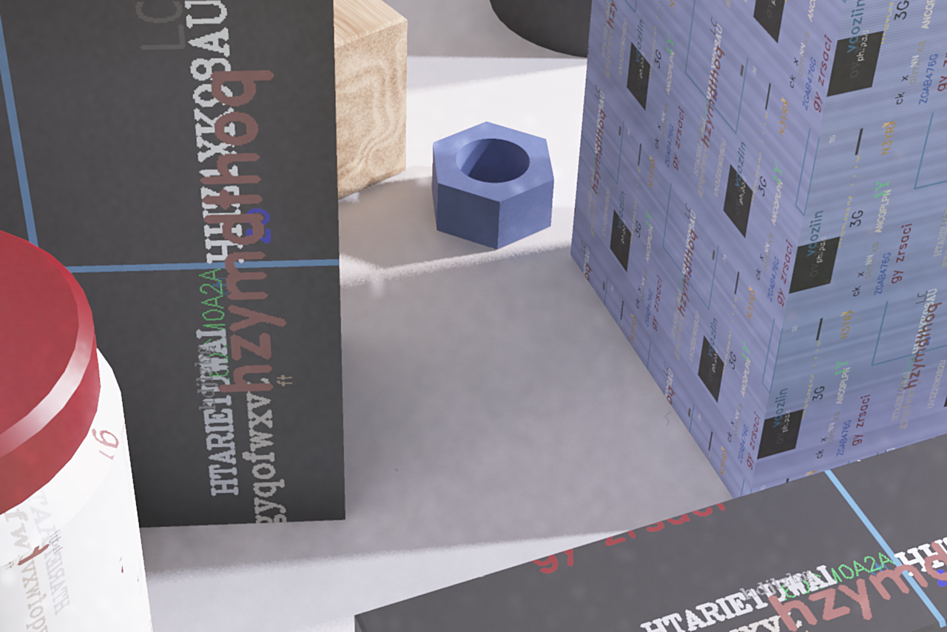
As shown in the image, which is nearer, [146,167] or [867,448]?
[146,167]

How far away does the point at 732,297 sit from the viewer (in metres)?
0.414

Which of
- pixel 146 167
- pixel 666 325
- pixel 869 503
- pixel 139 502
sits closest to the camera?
pixel 146 167

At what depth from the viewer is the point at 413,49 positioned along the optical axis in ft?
1.899

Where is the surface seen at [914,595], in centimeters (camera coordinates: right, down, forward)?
(8.8, 5.6, 37.0)

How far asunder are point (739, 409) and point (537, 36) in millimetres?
194

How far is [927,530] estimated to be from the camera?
383 mm

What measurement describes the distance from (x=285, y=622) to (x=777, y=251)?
0.135 m

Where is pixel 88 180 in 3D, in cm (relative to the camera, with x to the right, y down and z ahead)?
(-7.5, -2.6, 35.9)

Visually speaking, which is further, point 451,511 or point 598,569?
point 451,511

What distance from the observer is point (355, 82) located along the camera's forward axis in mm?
498

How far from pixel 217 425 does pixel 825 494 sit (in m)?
0.133

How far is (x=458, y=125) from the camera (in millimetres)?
550

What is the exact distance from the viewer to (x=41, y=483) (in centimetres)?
27.2

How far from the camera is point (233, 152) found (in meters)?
0.357

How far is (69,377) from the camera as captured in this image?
0.893 ft

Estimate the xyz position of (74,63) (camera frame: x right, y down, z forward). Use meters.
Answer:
(-0.074, -0.047, 0.341)

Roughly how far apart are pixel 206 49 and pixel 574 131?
0.223 m

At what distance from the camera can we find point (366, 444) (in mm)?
450

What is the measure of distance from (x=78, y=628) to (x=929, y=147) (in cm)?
19.5

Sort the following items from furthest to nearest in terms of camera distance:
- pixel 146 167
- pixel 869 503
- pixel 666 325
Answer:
pixel 666 325 → pixel 869 503 → pixel 146 167
